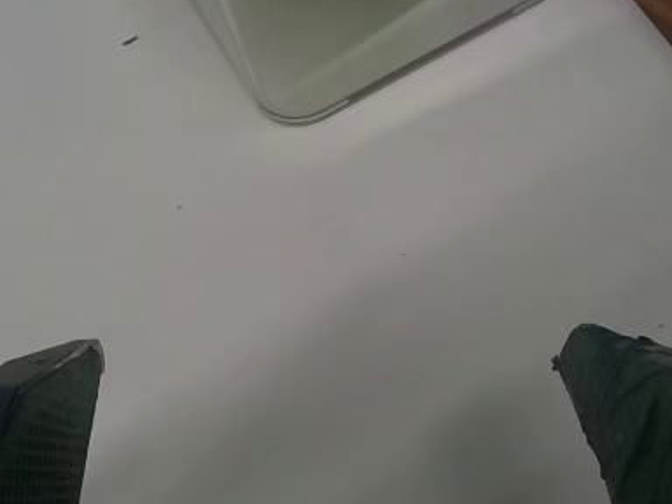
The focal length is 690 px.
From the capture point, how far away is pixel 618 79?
0.182 m

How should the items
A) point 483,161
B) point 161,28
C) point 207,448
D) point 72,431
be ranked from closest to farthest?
point 72,431 → point 207,448 → point 483,161 → point 161,28

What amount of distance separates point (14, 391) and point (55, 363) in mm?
12

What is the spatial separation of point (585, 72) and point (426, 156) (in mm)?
47

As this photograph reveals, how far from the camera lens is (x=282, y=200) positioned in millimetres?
179

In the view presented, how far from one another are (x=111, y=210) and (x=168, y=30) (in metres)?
0.062

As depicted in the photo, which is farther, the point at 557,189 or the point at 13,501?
the point at 557,189

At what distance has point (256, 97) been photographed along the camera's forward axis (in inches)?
7.26

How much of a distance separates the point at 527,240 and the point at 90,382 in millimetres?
108

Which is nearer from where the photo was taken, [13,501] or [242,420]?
[13,501]

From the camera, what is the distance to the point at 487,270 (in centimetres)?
16.2

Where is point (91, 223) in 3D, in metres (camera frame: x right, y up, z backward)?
(-0.066, 0.008, -0.183)

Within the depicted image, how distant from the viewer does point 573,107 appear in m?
0.180

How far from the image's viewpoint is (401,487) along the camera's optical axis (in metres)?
0.136

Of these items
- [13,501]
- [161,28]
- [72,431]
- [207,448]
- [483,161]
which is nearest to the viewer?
[13,501]

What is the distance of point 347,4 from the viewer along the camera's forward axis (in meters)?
0.177

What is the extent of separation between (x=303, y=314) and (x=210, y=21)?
93 mm

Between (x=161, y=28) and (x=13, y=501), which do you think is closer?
(x=13, y=501)

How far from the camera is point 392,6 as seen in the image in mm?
185

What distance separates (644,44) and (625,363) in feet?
0.415

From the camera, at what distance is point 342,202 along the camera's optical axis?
0.177m

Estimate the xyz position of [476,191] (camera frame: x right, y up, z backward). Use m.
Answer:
(0.034, 0.015, -0.173)

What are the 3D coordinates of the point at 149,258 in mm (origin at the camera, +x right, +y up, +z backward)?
(-48, -2, -176)
